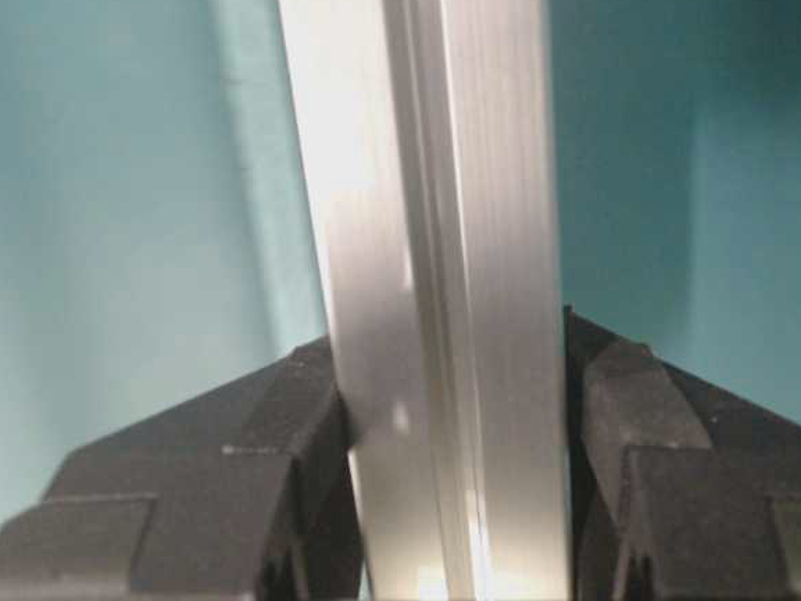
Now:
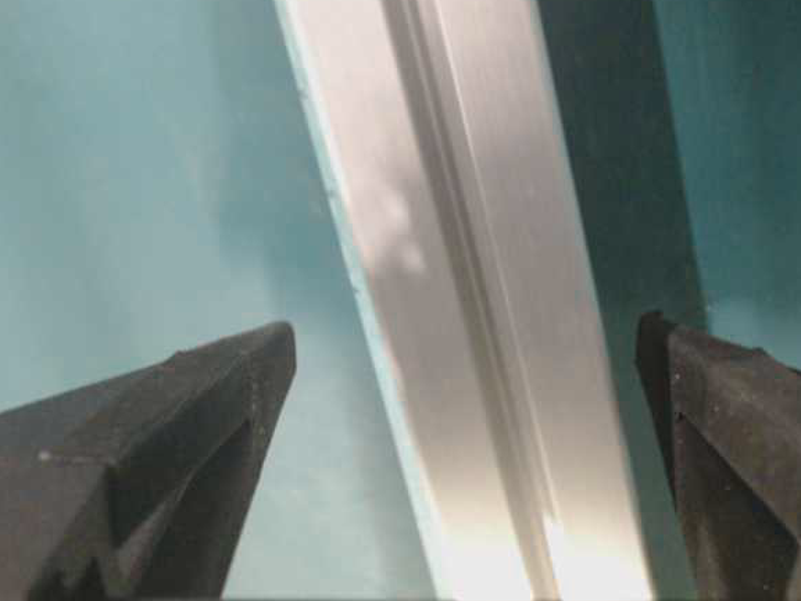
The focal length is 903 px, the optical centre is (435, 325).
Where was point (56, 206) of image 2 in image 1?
[20, 62]
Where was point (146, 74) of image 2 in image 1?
out of view
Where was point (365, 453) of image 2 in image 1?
[250, 290]
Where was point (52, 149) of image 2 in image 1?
[22, 16]
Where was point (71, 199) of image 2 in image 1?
[33, 58]
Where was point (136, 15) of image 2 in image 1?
out of view
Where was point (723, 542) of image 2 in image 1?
on the gripper
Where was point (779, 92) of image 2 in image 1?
[580, 48]
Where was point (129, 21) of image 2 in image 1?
out of view
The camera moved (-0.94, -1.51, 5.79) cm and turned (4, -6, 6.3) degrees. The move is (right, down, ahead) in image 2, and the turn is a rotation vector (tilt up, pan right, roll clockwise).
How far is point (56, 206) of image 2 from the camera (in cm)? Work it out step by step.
Same point in image 1: (20, 62)
Lens distortion: small
With the camera's turn undone = (20, 62) rotated by (-4, 6, -6.3) degrees = (114, 178)
Parallax in x = 114 - 56 = 58 px
Pixels from centre = 114 - 435 = -321 px
Depth = (focal length × move right - pixels from centre × move ahead) / parallax = (903 × (-0.94) - (-321) × 5.79) / 58 = (-848.82 - (-1858.59)) / 58 = 1009.77 / 58 = 17.4 cm
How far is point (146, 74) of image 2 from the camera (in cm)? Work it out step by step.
Same point in image 1: out of view, so can't triangulate
Depth by eye ≈ 16.6 cm
